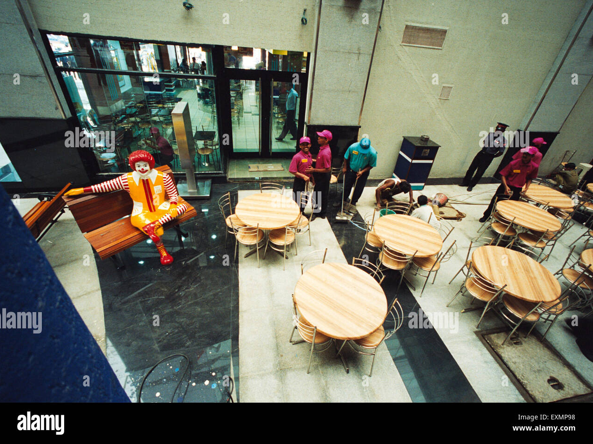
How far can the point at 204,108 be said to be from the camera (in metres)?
7.39

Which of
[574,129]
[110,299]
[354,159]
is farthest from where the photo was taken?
[574,129]

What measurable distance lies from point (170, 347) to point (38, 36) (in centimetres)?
665

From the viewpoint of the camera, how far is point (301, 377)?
358 cm

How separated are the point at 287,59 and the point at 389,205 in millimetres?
4649

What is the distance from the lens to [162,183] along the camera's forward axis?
5.02 m

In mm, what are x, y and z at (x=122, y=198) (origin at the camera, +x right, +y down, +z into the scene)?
(-3210, -438, 5130)

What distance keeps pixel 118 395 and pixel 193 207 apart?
551 cm

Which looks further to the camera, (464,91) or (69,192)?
(464,91)

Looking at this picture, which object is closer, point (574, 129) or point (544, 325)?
point (544, 325)

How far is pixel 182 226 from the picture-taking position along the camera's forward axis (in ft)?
20.0

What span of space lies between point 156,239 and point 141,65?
13.9ft

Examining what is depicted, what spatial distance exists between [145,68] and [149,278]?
483 centimetres

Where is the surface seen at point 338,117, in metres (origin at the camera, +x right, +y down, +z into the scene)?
(1.13, -2.77, 7.42)

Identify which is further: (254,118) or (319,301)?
(254,118)

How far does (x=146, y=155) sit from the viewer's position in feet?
15.3

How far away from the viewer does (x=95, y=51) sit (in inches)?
237

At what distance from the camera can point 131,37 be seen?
5.91m

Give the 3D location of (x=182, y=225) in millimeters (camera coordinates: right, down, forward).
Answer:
(-2513, 90, 6123)

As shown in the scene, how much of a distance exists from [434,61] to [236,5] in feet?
16.7

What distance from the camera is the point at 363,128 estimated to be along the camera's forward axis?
7960mm

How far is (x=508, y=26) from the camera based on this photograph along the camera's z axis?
7226 millimetres

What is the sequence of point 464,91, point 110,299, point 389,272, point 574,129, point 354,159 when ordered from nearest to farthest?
1. point 110,299
2. point 389,272
3. point 354,159
4. point 464,91
5. point 574,129
